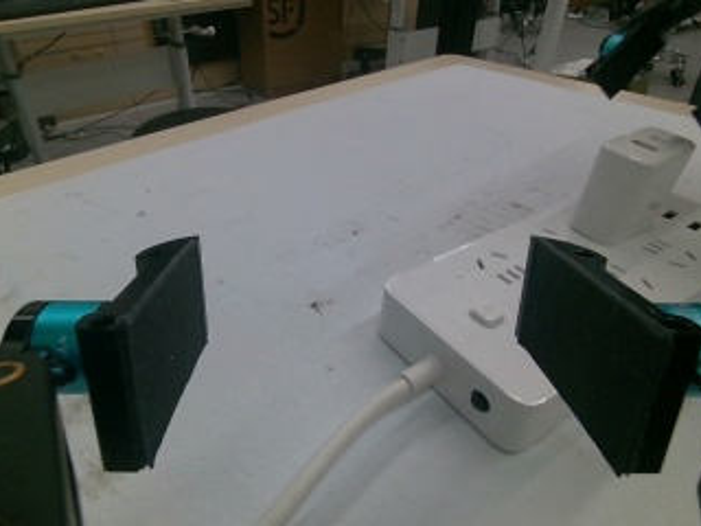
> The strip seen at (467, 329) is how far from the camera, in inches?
8.1
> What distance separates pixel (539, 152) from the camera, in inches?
17.0
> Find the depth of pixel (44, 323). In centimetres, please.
7.4
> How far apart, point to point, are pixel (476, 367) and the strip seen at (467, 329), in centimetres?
2.0
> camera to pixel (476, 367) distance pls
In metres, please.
0.188
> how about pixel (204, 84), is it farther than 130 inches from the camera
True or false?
False.
